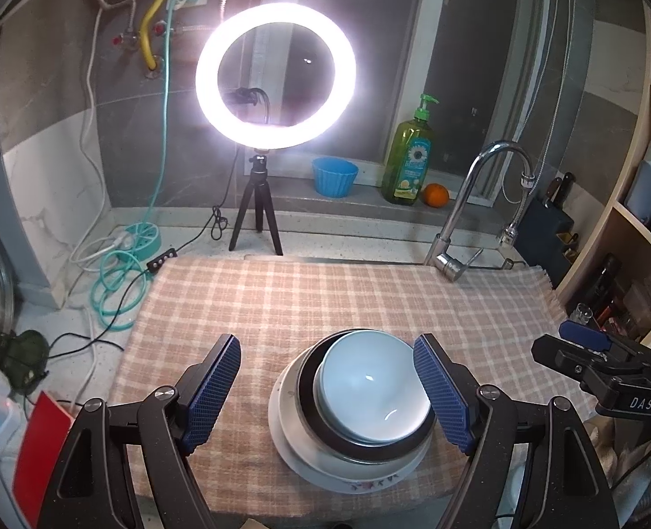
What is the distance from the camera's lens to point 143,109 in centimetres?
41.6

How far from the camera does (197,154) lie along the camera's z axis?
20.10 inches

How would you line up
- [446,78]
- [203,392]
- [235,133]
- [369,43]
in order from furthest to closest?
[446,78] > [369,43] > [235,133] > [203,392]

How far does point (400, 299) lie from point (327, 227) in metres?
0.263

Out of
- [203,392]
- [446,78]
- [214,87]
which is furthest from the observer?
[446,78]

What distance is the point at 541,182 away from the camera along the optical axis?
1.969ft

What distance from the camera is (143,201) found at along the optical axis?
0.553 metres

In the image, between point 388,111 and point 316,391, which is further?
point 388,111

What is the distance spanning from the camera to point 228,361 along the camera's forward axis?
10.2 centimetres

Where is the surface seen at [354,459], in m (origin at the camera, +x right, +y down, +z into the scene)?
(0.024, 0.162, 0.184)

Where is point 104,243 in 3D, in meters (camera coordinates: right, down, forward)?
(-0.531, -0.048, 0.496)

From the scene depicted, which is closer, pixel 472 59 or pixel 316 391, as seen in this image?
pixel 316 391

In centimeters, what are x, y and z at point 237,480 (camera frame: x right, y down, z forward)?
(-9.9, 24.0, 22.2)

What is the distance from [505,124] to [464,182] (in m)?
0.475

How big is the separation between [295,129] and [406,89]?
35.5cm

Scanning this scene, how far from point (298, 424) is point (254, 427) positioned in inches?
2.87

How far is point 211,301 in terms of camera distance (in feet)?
1.348

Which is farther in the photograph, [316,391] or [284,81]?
[284,81]

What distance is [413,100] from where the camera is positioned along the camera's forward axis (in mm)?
579

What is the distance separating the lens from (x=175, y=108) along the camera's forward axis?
435mm

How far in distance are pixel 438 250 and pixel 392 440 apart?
44.0cm

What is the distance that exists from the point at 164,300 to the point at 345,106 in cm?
44.4

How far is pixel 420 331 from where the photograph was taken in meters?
0.428
